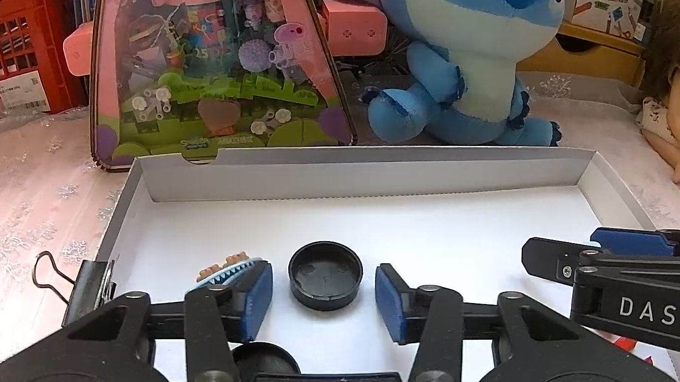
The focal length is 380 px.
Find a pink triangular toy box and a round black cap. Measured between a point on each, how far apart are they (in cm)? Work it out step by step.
Pink triangular toy box: at (208, 30), depth: about 20.6 cm
Round black cap: at (325, 275), depth: about 17.4 cm
Offset across the image: about 15.2 cm
Depth offset = 20.6 - 17.4 = 3.2 cm
Distance = sqrt(offset across the image^2 + depth offset^2) = sqrt(15.2^2 + 3.2^2) = 15.5 cm
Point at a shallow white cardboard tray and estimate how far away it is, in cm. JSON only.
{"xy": [379, 176], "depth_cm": 21.4}
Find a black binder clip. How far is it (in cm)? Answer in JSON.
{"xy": [82, 284], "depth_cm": 12.6}
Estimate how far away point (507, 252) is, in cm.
19.2
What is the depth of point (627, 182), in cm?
25.1
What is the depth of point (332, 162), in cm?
20.7
